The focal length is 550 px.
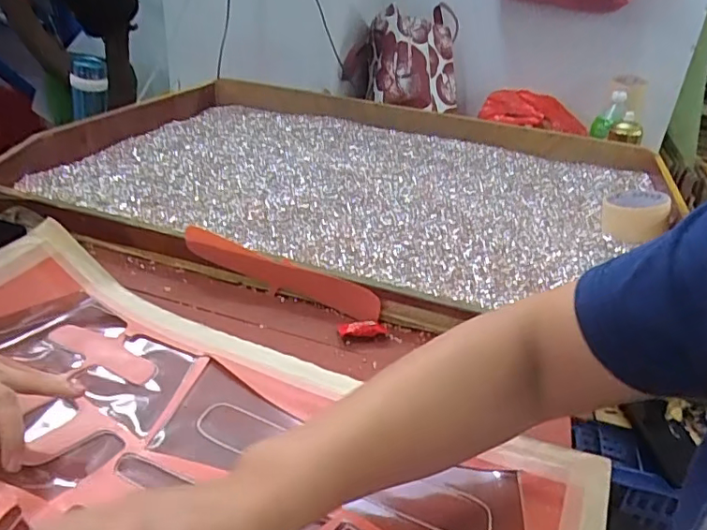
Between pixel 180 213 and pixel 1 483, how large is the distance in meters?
0.45

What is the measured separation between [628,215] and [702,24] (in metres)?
0.79

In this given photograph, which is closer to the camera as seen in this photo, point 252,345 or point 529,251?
point 252,345

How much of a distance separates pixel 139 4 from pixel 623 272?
1441 mm

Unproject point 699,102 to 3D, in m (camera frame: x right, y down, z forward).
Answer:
(0.861, -0.403, 1.356)

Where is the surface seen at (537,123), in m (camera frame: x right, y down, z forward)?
(0.437, -0.336, 1.300)

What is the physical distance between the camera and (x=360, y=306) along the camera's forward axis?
58.3 centimetres

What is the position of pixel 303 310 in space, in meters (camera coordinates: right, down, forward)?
(-0.053, 0.049, 0.597)

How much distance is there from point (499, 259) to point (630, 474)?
395 mm

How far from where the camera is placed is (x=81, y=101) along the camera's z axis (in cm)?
121.7

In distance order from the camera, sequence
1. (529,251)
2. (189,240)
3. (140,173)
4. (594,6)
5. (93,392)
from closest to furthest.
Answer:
(93,392) < (189,240) < (529,251) < (140,173) < (594,6)

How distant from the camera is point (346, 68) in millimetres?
1226

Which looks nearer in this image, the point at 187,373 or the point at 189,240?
the point at 187,373

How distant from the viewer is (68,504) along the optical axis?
0.37 metres

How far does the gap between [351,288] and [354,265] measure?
0.357 ft

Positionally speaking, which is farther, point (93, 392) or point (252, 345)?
point (252, 345)

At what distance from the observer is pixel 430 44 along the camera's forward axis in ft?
3.96

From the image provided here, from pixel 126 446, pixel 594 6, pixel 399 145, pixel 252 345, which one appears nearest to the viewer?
pixel 126 446

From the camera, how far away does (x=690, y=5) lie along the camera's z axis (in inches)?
47.81

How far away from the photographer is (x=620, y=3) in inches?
46.43

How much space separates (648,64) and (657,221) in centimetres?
70.3

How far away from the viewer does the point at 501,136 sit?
3.363 ft

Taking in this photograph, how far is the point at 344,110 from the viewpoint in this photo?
3.459 feet
